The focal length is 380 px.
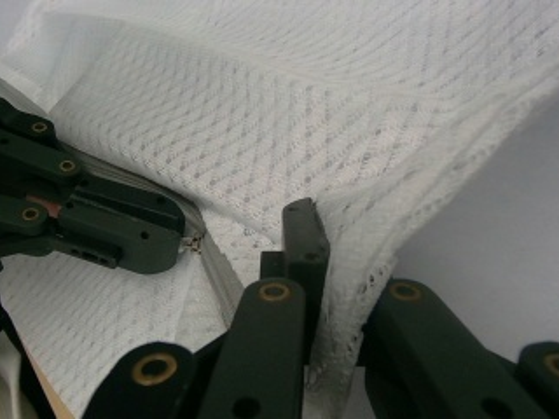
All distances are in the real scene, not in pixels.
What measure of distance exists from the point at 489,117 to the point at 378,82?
0.134 ft

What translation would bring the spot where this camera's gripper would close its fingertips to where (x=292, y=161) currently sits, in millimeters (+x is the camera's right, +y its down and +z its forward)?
(-6, -23, 17)

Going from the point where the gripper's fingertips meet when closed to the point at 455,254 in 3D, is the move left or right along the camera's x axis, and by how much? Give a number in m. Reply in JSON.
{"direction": "right", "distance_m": 0.043}

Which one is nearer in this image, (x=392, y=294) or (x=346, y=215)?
(x=392, y=294)

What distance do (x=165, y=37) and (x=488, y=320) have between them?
0.652 feet

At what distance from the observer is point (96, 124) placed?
0.676 ft

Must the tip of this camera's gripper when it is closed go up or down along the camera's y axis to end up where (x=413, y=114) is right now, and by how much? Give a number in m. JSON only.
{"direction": "up", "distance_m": 0.032}

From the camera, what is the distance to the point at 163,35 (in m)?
0.206

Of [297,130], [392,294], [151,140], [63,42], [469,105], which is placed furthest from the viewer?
[63,42]

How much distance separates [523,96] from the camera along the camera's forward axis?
8.5 centimetres

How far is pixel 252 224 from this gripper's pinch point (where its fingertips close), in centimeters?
2.6

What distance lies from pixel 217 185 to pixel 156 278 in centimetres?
4.8

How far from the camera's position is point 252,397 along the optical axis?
47mm

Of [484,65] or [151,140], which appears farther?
[151,140]

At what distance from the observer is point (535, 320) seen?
3.95 inches

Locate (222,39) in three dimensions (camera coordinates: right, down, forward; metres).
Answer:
(-0.029, -0.086, 0.191)

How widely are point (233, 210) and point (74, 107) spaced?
0.512ft

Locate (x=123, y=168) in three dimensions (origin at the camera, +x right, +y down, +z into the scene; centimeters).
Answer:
(-7.6, -2.0, 18.6)

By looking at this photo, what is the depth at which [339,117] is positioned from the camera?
0.395 ft

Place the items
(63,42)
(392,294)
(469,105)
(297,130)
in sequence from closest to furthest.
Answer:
(392,294) < (469,105) < (297,130) < (63,42)

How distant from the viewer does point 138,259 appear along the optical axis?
0.458 ft

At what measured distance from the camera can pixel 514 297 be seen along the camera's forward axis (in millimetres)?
104

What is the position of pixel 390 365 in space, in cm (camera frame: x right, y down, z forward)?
(1.8, 2.6, 6.2)

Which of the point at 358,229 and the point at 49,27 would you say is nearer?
the point at 358,229

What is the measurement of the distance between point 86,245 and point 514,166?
0.141 m

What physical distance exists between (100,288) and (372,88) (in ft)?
0.472

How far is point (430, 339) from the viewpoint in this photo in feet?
0.188
